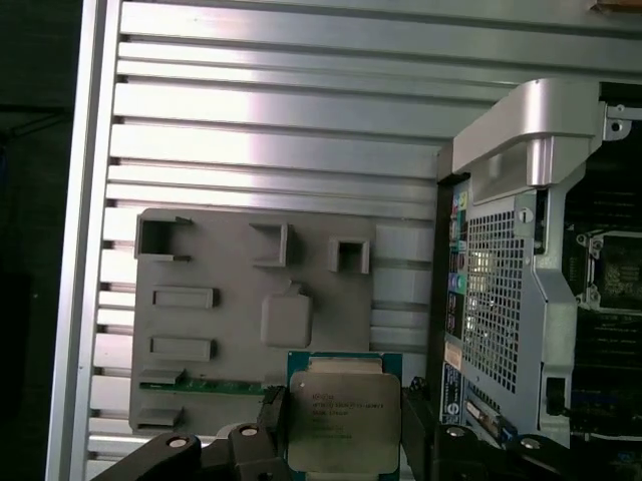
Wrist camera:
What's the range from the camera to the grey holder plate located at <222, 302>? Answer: About 367 mm from the camera.
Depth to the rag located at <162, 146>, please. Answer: I don't see the rag anywhere in the frame.
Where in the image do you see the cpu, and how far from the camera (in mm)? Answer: <343, 422>, 150 mm
